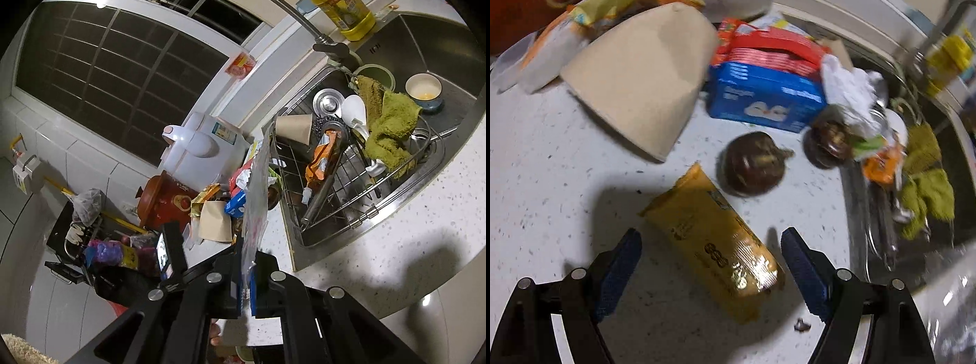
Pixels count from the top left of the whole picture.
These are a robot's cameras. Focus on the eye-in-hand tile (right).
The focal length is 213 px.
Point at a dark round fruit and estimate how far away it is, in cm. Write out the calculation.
Position in the image: (753, 168)
Edges: (724, 148), (778, 183)
Size in the image = sqrt((778 - 724)**2 + (183 - 148)**2) = 64 px
Real size ~ 3.8 cm
Depth = focal length * real size / size in the image = 213 * 3.8 / 64 = 12.6 cm
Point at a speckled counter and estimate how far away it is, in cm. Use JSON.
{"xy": [537, 194], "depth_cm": 11.8}
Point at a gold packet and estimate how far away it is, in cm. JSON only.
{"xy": [714, 246], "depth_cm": 10.8}
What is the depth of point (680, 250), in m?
0.111
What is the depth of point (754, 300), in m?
0.102
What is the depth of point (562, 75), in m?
0.092
